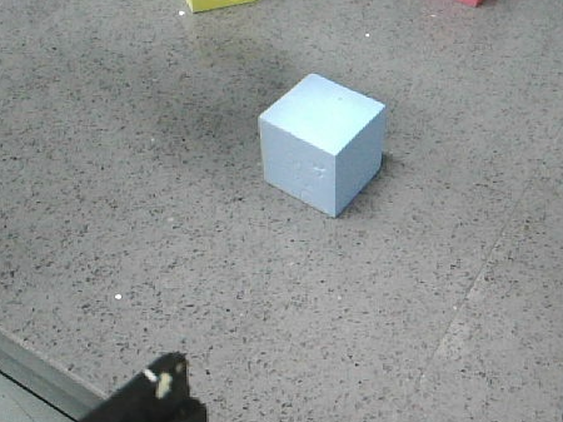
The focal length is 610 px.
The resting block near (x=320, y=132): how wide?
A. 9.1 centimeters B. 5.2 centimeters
A
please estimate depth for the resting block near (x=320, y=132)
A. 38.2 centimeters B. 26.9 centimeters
A
